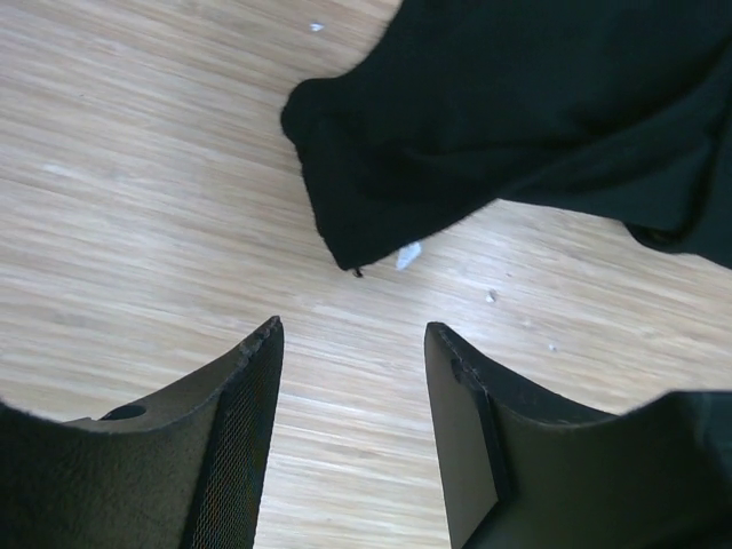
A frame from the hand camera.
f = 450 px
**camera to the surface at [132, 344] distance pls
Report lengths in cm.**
20.1 cm.

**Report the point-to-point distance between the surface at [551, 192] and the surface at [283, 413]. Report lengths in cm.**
16.2 cm.

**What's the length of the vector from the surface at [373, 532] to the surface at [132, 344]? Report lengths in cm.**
16.3 cm.

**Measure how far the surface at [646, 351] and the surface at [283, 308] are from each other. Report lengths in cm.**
18.8 cm.

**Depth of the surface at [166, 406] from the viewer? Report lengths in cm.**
7.9 cm.

